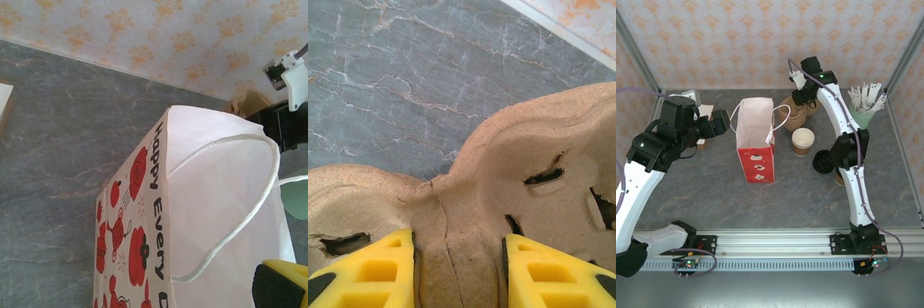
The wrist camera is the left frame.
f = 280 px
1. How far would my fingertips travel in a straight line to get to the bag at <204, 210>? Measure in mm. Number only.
293
